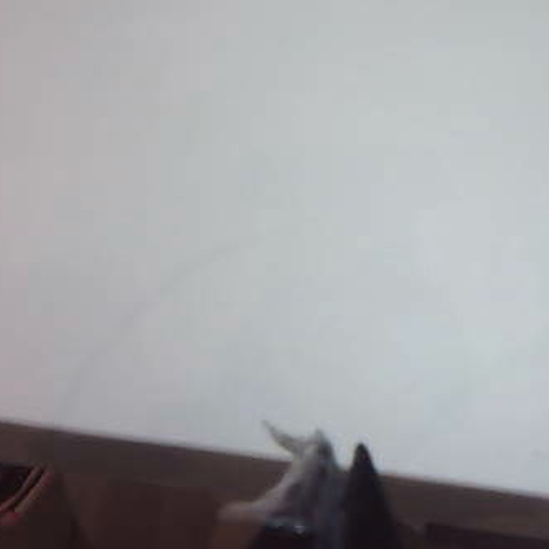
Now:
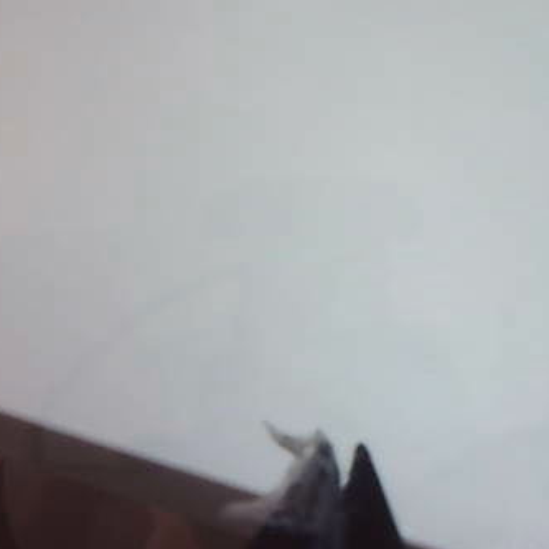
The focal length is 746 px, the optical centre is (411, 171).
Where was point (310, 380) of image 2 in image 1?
[303, 337]
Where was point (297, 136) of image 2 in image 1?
[262, 103]
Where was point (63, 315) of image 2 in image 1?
[50, 316]
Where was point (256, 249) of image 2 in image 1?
[234, 221]
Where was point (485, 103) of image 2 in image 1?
[450, 38]
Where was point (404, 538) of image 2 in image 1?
[414, 471]
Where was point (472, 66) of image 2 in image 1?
[432, 4]
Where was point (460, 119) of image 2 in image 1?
[426, 59]
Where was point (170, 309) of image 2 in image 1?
[155, 292]
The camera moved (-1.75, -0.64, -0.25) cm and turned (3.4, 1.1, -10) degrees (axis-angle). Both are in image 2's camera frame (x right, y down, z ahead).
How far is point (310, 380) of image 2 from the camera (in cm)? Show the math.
Match in image 1: (303, 337)
Lens distortion: small
With the camera's turn undone = (303, 337) rotated by (-3.4, -1.1, 10) degrees = (255, 361)
Disparity in x = 255 - 310 = -55 px
Pixels from centre = 255 - 411 = -156 px
Depth = (focal length * move right - pixels from centre * move ahead) / disparity = (746 * (-1.75) - (-156) * (-0.25)) / (-55) = (-1305.5 - 39) / (-55) = -1344.5 / (-55) = 24.4 cm
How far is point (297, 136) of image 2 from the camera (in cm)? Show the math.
Match in image 1: (262, 103)
Lens distortion: small
With the camera's turn undone = (262, 103) rotated by (-3.4, -1.1, 10) degrees = (258, 121)
Disparity in x = 258 - 297 = -39 px
Pixels from centre = 258 - 411 = -153 px
Depth = (focal length * move right - pixels from centre * move ahead) / disparity = (746 * (-1.75) - (-153) * (-0.25)) / (-39) = (-1305.5 - 38.25) / (-39) = -1343.75 / (-39) = 34.5 cm
